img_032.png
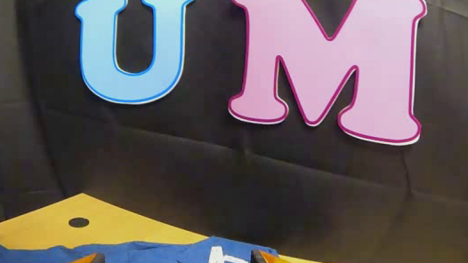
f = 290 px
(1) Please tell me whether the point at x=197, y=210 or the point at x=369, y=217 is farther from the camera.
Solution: The farther one is the point at x=197, y=210.
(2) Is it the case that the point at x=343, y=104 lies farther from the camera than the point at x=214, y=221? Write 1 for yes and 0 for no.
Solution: 0
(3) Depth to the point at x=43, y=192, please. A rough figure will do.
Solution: About 72 cm.
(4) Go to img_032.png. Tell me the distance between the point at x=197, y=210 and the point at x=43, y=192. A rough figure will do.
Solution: Looks like 51 cm.
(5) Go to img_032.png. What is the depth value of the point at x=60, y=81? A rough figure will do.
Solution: I'd say 66 cm.
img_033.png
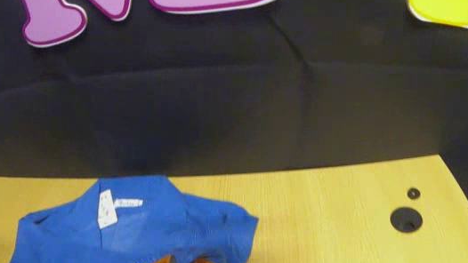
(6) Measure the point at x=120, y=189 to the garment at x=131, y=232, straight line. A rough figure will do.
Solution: Looks like 12 cm.
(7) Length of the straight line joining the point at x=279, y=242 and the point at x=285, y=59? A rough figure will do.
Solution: My estimate is 28 cm.
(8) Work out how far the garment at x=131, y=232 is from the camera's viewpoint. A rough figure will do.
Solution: Maybe 40 cm.
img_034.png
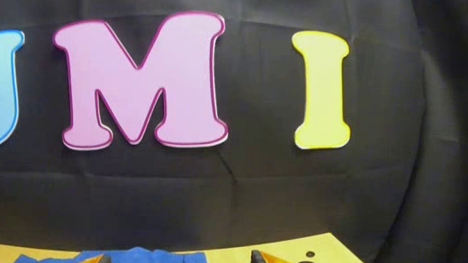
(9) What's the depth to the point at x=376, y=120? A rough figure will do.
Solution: About 71 cm.
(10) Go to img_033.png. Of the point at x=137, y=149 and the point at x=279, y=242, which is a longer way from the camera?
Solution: The point at x=137, y=149 lies farther out.
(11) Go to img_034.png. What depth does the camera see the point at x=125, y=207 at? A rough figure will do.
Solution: The camera is 60 cm from the point at x=125, y=207.
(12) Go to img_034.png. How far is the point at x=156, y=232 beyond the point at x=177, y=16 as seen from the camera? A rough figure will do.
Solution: The point at x=156, y=232 is farther by 9 cm.
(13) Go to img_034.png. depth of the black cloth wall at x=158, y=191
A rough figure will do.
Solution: Maybe 61 cm.
